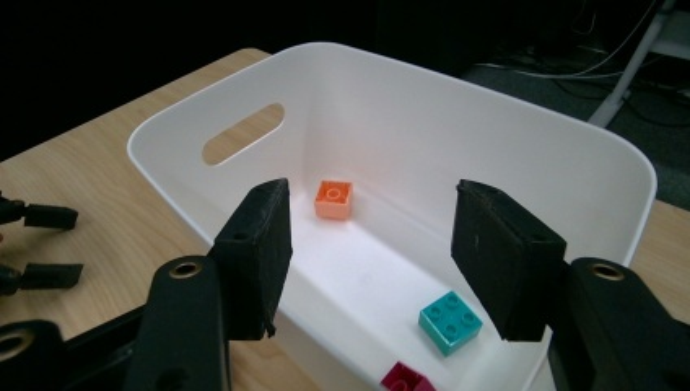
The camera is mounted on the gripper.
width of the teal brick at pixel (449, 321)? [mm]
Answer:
approx. 34 millimeters
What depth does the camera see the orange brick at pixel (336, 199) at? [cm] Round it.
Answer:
approx. 33 centimeters
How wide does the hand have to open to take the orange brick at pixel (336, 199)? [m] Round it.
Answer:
approx. 0.03 meters
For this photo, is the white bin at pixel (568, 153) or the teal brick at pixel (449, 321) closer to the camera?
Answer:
the white bin
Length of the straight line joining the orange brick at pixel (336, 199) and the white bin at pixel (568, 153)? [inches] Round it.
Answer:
approx. 8 inches
